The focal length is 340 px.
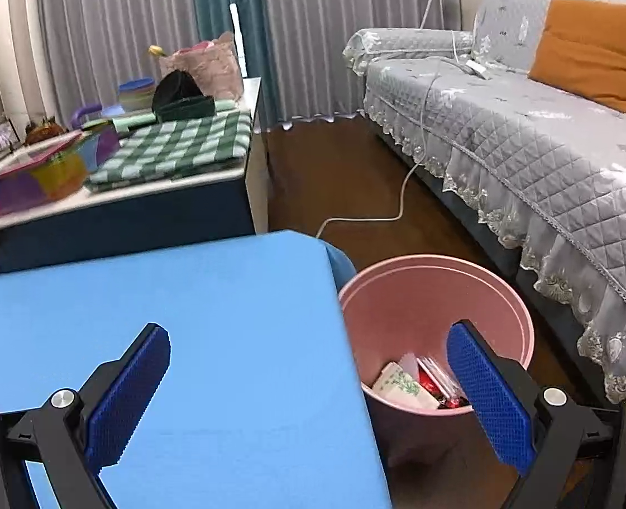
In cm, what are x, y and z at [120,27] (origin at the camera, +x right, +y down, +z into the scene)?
(-125.8, -145.9, 161.3)

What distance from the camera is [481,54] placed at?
1.44 m

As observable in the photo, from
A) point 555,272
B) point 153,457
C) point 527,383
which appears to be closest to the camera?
point 527,383

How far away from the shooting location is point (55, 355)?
32.1 centimetres

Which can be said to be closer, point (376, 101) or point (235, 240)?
point (235, 240)

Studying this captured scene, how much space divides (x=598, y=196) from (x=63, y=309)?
80.4cm

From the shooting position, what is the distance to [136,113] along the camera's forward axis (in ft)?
2.64

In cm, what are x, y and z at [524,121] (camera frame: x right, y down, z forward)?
(42.4, -25.7, 55.2)

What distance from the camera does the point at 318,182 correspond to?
4.441 feet

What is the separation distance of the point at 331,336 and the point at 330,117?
2.13 metres

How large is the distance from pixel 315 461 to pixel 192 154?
1.391 feet

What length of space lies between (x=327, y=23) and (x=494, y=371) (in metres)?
2.30

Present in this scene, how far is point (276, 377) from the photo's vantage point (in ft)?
0.99

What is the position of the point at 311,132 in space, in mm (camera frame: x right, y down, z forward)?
(-9, -728, 1957)

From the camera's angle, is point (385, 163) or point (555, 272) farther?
point (385, 163)

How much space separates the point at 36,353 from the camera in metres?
0.32

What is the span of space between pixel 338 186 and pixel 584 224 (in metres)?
0.98

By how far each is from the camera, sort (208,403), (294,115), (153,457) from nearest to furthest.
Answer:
(153,457) → (208,403) → (294,115)

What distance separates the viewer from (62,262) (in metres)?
0.47

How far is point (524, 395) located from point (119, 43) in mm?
2513

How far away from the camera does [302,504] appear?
203mm

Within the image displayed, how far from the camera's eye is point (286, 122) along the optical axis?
7.092 feet

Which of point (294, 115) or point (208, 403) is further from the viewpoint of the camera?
point (294, 115)
